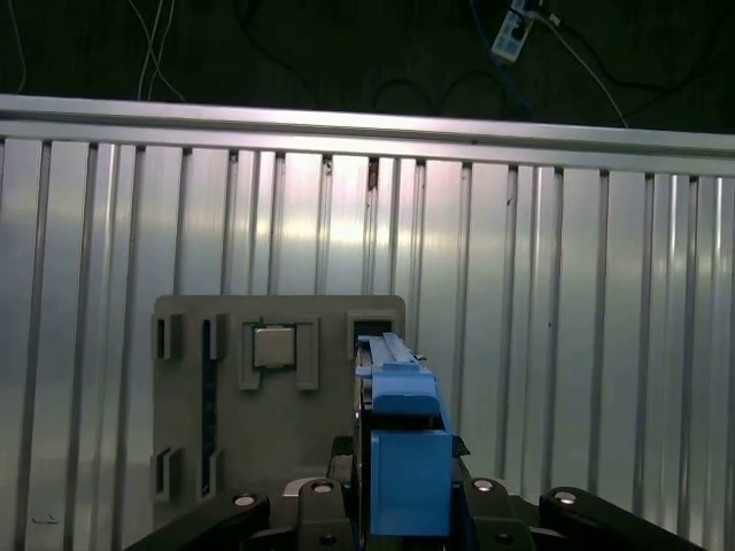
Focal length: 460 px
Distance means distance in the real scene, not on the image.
Quick check: how far is the spot at pixel x=218, y=299 from the spot at pixel x=423, y=462? 0.295m
Checking: how far is the spot at pixel x=712, y=464 from the spot at pixel x=199, y=333? 0.444m
How far from the camera would you say the spot at pixel x=387, y=297 is? 0.378m
the depth at the spot at pixel x=712, y=464? 0.387m
delta depth the spot at pixel x=57, y=90 vs the spot at pixel x=657, y=242? 0.846m
Find out if the spot at pixel x=218, y=299 is farther than 0.2m from the camera
Write 1 for yes and 0 for no. 1
Report the depth value at the spot at pixel x=199, y=333. 0.351m
How long would a straight line from the spot at pixel x=57, y=90 to the spot at pixel x=387, y=297 be? 1.332m
